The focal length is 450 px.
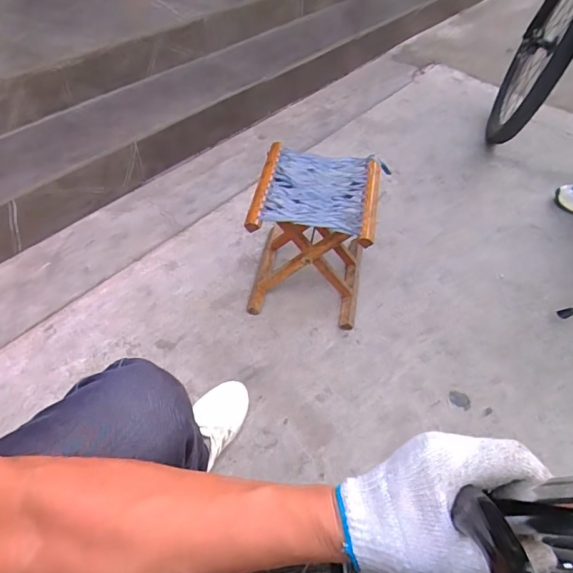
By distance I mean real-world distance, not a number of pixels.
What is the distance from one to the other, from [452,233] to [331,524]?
1.108m

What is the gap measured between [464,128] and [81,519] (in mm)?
1626

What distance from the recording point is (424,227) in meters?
1.291

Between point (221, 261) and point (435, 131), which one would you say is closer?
point (221, 261)

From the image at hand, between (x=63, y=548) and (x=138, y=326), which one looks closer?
(x=63, y=548)

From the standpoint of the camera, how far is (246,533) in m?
0.302

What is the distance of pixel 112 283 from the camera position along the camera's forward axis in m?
1.121

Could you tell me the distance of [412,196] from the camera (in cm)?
137.2

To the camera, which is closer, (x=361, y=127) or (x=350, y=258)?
(x=350, y=258)

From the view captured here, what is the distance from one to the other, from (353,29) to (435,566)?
2.075 metres

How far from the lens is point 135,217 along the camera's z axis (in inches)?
51.84

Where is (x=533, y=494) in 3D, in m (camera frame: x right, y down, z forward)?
(0.139, 0.117, 0.255)

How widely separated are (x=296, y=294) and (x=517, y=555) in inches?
35.89

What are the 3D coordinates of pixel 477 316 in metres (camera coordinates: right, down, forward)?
(0.458, 0.072, 1.086)

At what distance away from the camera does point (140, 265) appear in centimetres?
117.4

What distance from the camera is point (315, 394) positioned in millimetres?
948

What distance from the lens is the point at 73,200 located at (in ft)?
3.993

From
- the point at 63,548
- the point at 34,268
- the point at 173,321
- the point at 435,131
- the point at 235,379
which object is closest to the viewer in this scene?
the point at 63,548

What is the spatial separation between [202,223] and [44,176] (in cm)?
44.1

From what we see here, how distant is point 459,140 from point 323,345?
93.3cm

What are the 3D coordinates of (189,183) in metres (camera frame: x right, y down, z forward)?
(-0.302, -0.322, 1.413)

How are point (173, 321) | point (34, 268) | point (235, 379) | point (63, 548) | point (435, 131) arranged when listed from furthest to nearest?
1. point (435, 131)
2. point (34, 268)
3. point (173, 321)
4. point (235, 379)
5. point (63, 548)

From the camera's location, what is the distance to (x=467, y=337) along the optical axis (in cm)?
104.6
